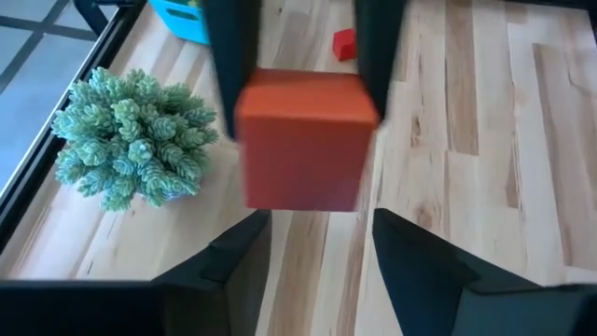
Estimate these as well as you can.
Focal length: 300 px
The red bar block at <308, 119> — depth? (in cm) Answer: About 6.8 cm.
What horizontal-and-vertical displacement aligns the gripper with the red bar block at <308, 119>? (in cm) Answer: Adjust 0.8 cm to the left and 4.3 cm up.
